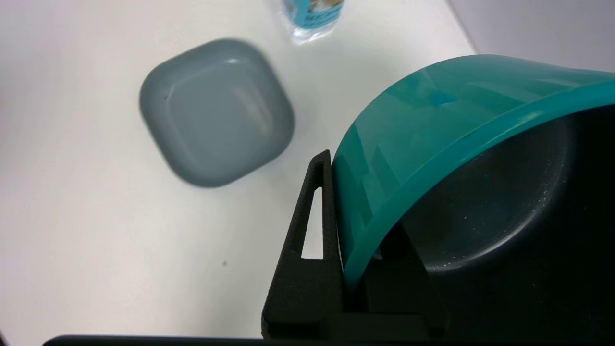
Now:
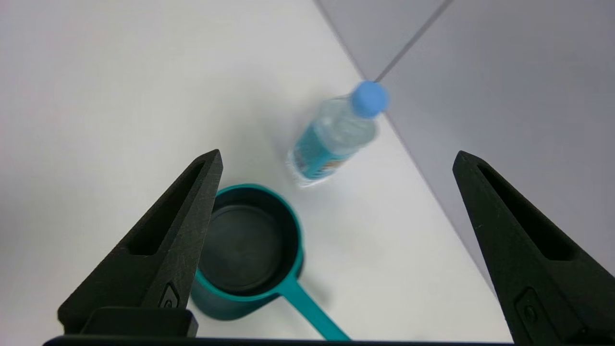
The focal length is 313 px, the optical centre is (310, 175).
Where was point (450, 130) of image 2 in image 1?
out of view
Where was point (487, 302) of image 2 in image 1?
hidden
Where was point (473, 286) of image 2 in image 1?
hidden
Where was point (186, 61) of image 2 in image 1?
out of view
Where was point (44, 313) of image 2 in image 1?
[45, 170]
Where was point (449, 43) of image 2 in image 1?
out of view
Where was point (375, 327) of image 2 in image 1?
hidden
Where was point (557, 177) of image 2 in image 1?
out of view
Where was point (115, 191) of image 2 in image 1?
[97, 52]
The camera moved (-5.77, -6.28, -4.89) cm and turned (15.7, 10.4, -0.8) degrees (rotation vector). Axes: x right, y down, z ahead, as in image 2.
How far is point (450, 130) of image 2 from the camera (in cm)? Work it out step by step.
Match in image 1: out of view, so can't triangulate
Depth by eye: about 42.7 cm
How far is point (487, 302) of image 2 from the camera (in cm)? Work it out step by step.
Match in image 1: hidden, so can't triangulate
Depth by eye: about 46.7 cm
